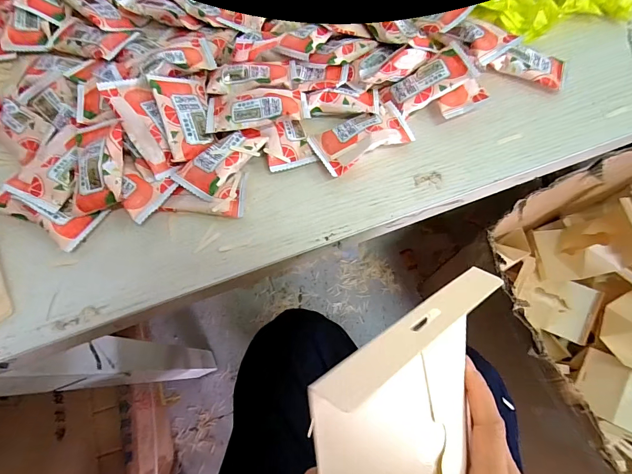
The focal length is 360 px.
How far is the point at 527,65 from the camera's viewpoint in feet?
0.973

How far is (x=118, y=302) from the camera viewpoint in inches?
9.51

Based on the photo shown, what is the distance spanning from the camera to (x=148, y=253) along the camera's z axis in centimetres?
25.2

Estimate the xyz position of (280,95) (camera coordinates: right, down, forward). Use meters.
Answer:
(-0.026, -0.105, 0.266)

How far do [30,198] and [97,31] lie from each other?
15.5 cm

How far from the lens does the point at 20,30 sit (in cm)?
30.9

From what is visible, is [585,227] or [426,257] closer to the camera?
[585,227]

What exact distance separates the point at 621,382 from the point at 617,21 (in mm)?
694

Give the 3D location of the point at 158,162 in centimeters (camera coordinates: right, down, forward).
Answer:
(-11.2, -5.3, 25.6)

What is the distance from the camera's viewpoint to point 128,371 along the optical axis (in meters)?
0.473

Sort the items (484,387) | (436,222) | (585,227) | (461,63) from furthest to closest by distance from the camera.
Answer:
(436,222) → (585,227) → (461,63) → (484,387)

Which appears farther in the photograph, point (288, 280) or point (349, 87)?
point (288, 280)

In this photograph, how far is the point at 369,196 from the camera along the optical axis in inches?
10.58

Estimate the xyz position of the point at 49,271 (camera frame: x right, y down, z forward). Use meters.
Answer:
(-0.181, 0.023, 0.245)

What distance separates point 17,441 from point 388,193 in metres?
0.562

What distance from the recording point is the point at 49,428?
20.40 inches

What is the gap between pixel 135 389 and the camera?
2.215 ft

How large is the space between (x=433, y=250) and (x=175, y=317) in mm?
719

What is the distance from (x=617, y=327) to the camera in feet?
2.446

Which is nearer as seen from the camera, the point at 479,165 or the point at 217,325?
the point at 479,165

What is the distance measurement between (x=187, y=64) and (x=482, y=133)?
239 mm

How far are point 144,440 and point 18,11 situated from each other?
68.3 centimetres

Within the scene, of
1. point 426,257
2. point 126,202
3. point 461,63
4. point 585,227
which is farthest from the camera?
point 426,257
